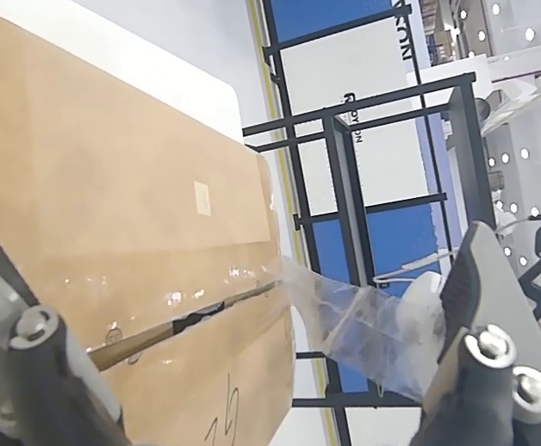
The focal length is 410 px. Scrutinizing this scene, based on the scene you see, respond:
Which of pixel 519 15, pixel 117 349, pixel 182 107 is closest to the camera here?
pixel 117 349

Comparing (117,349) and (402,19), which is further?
(402,19)

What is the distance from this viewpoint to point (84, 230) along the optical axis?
0.479ft

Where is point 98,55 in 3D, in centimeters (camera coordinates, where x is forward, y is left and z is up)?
(42.8, 18.3, 17.8)

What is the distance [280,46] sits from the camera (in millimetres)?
3238

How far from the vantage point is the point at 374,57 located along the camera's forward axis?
3.031 metres

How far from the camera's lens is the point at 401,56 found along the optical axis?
2.972 m

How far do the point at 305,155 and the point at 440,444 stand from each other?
331.3 centimetres

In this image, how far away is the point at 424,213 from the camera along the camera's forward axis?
305.1cm

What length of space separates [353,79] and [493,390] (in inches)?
128.98

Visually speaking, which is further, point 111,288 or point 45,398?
point 111,288

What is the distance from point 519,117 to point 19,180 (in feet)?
20.466

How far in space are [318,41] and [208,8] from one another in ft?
3.562

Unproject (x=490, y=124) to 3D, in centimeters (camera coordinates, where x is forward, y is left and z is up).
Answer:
(540.2, -292.7, 131.1)

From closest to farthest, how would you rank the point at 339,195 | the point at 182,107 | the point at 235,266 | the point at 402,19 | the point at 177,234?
the point at 177,234 < the point at 235,266 < the point at 182,107 < the point at 339,195 < the point at 402,19

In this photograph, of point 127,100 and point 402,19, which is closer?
point 127,100

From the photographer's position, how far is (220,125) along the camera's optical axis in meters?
0.710

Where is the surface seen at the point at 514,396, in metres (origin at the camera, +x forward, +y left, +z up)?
(0.080, -0.048, -0.034)

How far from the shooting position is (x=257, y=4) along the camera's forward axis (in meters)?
3.207

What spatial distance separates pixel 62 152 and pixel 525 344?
0.147 metres

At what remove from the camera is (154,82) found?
52.8 cm

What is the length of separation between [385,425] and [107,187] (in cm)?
357.9

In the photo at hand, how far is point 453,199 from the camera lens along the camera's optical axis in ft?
10.566
